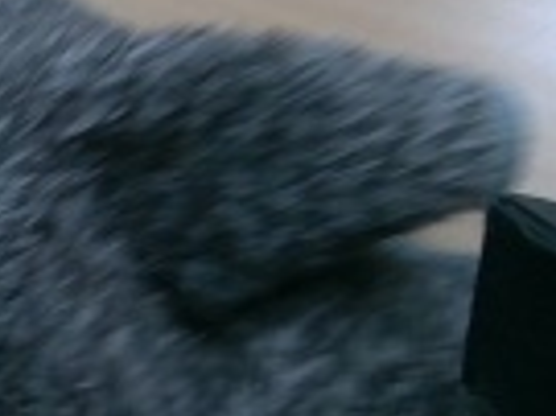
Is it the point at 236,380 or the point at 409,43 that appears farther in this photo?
the point at 409,43

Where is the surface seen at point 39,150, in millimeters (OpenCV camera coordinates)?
(-38, -9, 138)

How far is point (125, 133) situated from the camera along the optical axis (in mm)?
141

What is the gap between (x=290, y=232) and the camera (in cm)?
14.3

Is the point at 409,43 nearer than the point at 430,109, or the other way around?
the point at 430,109

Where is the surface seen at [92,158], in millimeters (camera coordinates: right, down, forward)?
(-29, -8, 141)

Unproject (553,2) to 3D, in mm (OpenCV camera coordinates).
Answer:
(64, -50, 236)

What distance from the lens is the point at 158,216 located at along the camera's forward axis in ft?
0.472

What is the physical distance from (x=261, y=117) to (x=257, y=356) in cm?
3.7

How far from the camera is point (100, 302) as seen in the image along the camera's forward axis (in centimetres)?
13.5

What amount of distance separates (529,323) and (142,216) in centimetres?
6.8

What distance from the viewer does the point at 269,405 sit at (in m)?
0.136

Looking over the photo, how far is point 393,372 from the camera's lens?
140mm

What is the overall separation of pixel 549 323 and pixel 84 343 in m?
0.066

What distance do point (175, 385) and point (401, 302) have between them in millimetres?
38

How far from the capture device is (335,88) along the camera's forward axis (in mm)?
141

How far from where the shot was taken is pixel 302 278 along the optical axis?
14.3 centimetres

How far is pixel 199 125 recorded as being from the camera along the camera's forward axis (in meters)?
0.142

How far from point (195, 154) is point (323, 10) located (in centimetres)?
9.4

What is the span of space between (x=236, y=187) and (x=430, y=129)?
1.24 inches
